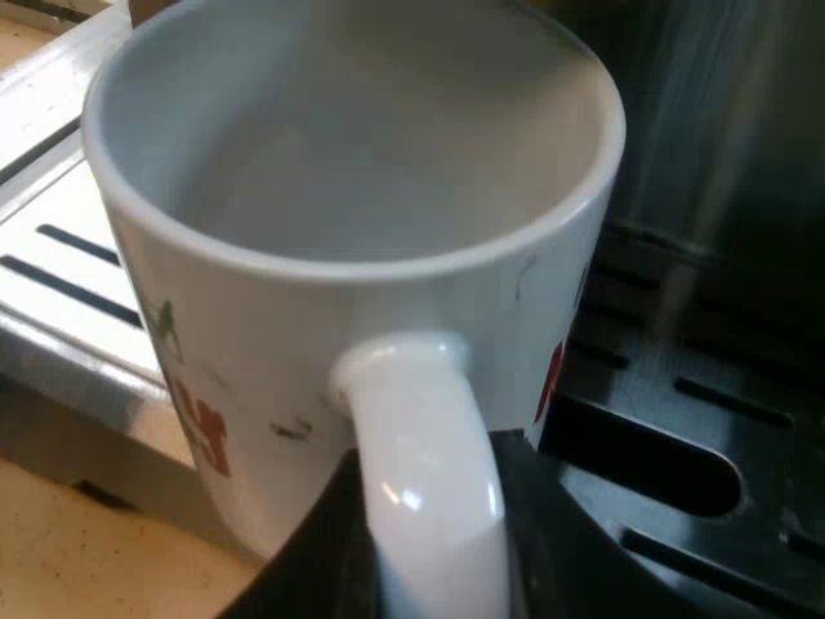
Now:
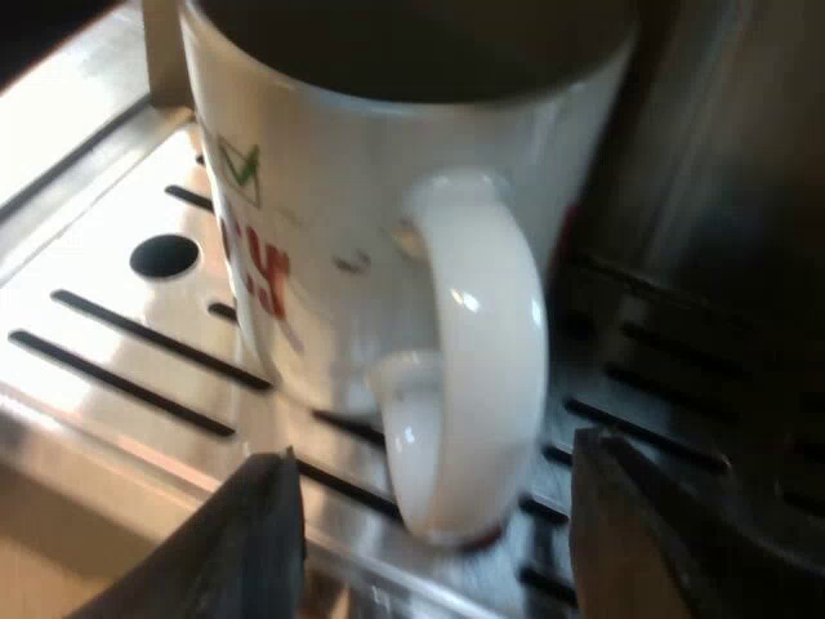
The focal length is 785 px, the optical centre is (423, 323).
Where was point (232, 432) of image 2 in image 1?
hidden
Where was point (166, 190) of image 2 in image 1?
hidden
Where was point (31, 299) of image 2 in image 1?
[21, 241]
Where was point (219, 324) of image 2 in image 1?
hidden
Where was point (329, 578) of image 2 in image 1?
hidden
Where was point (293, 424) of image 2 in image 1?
hidden
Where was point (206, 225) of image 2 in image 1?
hidden
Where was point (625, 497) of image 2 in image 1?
on the gripper
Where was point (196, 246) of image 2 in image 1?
hidden
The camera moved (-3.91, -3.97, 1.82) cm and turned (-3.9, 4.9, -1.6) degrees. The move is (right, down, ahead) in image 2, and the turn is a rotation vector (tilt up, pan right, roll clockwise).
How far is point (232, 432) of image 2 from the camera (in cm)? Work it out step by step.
In image 1: hidden, so can't triangulate
Estimated depth ~ 19.8 cm
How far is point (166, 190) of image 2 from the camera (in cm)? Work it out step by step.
In image 1: hidden, so can't triangulate
Estimated depth ~ 24.7 cm
